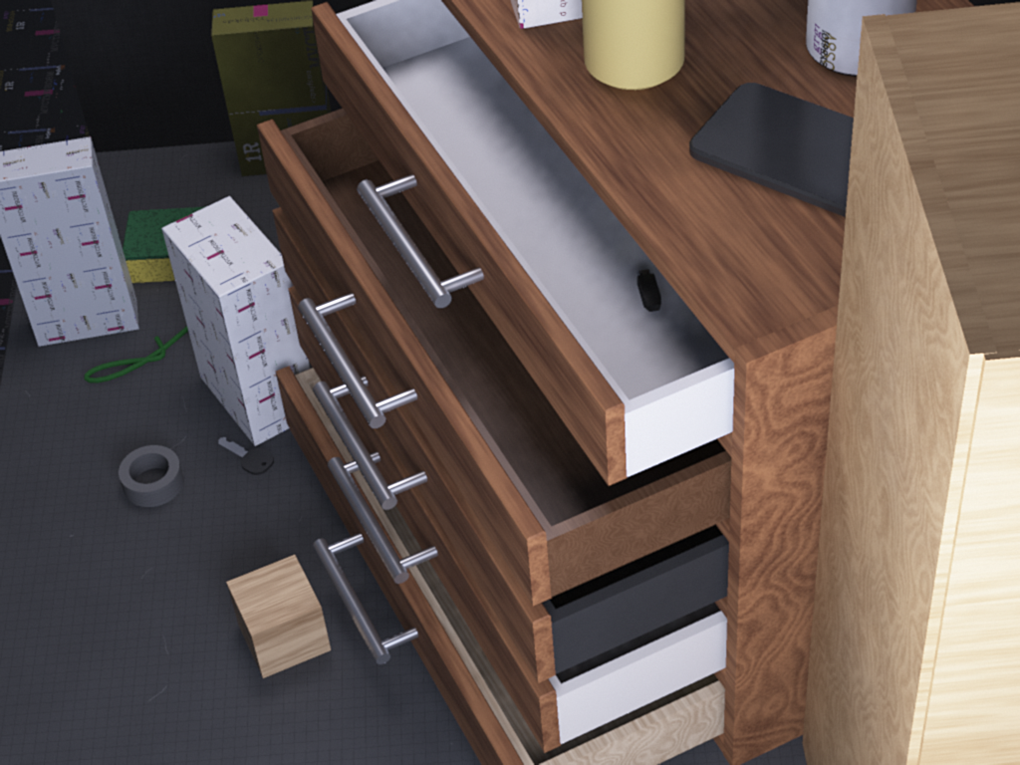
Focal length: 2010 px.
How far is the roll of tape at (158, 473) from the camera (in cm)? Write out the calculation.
Physical size ≈ 4.7 cm
Edges: (122, 486), (179, 466)
Size in the image = sqrt((179 - 122)^2 + (486 - 466)^2) = 60 px
Distance from the camera = focal length * physical size / size in the image = 2010 * 4.7 / 60 = 157.4 cm
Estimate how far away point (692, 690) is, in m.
1.42
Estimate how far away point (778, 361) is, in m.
1.10
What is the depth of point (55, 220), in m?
1.62
